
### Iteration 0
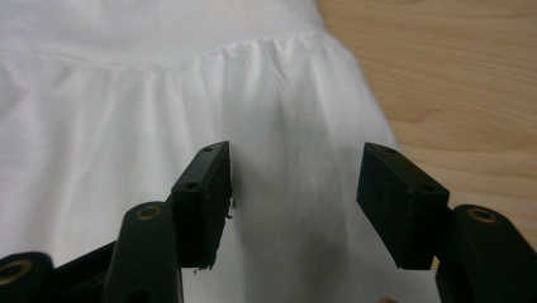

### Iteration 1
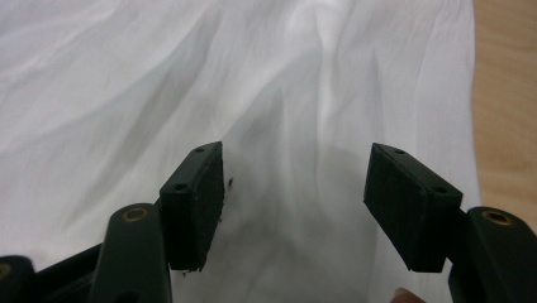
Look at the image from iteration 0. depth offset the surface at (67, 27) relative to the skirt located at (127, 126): 3.6 cm
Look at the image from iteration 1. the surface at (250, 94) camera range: 15.4 cm
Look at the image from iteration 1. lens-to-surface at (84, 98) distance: 14.6 cm
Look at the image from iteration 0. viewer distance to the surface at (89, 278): 6.1 cm
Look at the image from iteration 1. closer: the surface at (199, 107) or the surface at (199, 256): the surface at (199, 256)
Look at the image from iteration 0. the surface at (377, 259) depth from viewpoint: 10.2 cm
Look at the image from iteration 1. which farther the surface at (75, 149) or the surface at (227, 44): the surface at (227, 44)
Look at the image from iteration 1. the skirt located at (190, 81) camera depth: 15.6 cm
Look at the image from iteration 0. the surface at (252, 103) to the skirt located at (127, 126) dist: 8.1 cm
